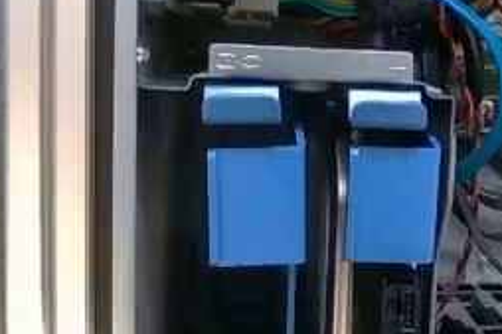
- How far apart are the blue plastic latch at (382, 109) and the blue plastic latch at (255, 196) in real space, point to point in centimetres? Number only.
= 3.3
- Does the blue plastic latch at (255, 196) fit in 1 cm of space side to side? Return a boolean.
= false
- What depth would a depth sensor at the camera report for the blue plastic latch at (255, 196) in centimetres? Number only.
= 16.9
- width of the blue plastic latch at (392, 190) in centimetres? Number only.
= 2.0
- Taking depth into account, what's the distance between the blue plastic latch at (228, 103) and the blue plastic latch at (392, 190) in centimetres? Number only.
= 4.0
